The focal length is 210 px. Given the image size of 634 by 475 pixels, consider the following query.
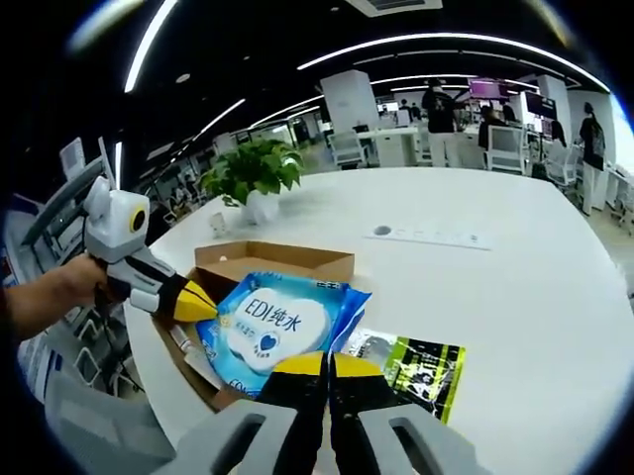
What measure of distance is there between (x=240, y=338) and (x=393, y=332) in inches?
7.80

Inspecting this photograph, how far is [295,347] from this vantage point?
0.136m

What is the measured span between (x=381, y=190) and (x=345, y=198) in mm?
134

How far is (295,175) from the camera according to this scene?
0.643m

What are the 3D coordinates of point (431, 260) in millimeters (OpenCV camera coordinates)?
(194, 11, 355)

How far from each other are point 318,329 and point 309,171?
15.283 feet

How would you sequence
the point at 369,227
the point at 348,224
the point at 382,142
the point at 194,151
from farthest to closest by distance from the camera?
the point at 194,151
the point at 382,142
the point at 348,224
the point at 369,227

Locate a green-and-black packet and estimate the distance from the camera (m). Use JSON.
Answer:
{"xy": [421, 365], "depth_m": 0.209}

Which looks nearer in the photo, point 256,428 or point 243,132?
point 256,428

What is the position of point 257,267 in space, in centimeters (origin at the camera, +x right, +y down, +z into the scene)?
(-14.4, 2.7, 41.8)

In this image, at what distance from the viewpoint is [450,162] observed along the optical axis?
83.09 inches

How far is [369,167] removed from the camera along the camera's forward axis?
3.158 m

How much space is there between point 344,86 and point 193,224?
515.2cm

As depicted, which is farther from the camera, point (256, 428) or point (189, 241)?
point (189, 241)

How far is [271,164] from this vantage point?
0.578 m

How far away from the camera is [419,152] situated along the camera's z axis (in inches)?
100.50

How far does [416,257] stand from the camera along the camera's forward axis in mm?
374

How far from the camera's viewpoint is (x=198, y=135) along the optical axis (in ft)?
14.624
